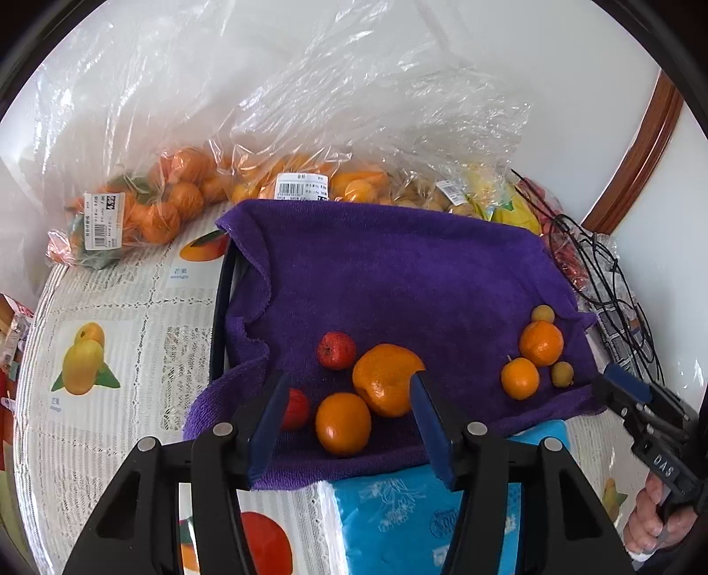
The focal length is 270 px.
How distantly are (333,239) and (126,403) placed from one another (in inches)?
8.66

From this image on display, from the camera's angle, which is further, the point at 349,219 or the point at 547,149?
the point at 547,149

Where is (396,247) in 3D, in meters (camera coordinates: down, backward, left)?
(-0.057, -0.257, -0.044)

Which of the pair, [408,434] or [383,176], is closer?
[408,434]

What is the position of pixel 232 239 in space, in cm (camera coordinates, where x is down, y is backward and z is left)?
(-5.0, -18.7, 8.9)

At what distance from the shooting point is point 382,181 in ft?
0.792

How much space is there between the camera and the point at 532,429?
129 millimetres

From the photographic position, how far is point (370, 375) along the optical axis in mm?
148

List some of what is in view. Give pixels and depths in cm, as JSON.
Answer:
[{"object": "purple towel", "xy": [398, 274], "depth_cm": 23.9}, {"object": "big tangerine", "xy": [387, 379], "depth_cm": 14.5}, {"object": "red fruit", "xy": [336, 350], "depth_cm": 16.6}, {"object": "blue tissue pack", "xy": [398, 522], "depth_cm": 8.6}, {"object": "small orange", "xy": [343, 423], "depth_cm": 13.4}]

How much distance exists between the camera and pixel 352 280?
225 mm

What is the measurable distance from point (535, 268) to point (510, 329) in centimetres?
8.9

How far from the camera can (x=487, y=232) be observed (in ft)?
0.893

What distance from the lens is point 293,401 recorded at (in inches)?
5.58

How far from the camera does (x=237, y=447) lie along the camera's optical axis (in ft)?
0.225

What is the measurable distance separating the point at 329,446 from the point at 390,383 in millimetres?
48

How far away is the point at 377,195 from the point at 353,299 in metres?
0.105

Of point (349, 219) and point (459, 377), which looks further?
point (349, 219)

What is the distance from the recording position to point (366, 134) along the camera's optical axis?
21.2cm
